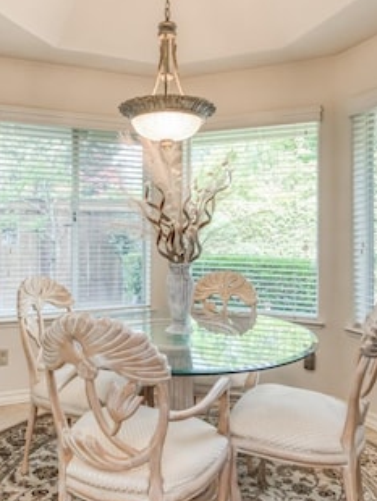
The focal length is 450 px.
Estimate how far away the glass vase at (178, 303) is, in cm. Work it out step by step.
Opposite edges: (179, 263), (181, 334)
Actual size: about 37.2 cm
Size in the image = sqrt((181 - 179)^2 + (334 - 263)^2) = 71 px
Depth = focal length * actual size / size in the image = 450 * 37.2 / 71 = 235.8 cm
